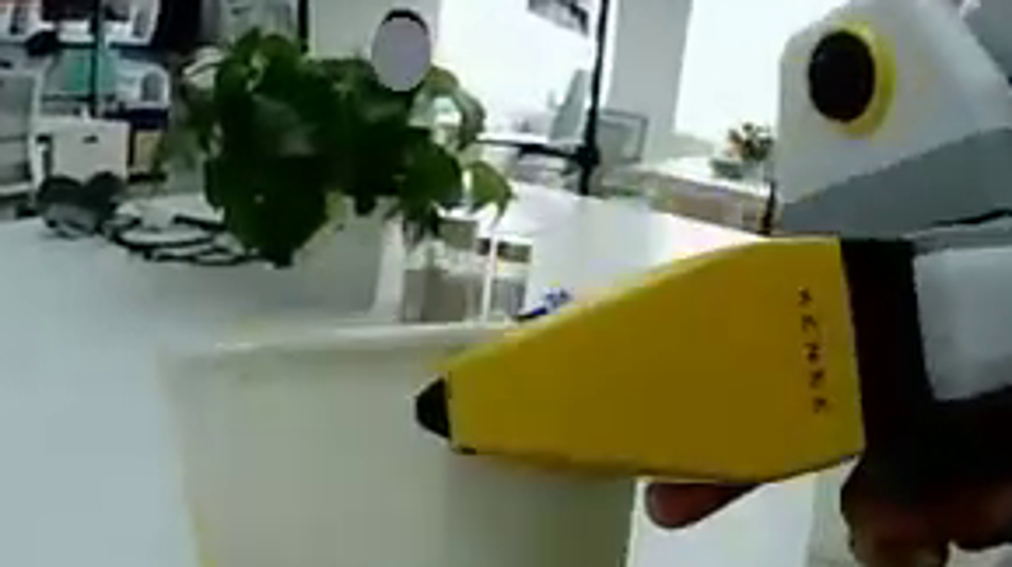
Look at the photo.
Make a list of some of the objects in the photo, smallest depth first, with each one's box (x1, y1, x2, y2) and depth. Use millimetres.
1. green potted plant: [182, 32, 511, 266]; 704 mm
2. green potted plant: [711, 122, 774, 178]; 3837 mm
3. gray mesh chair: [599, 108, 648, 196]; 4267 mm

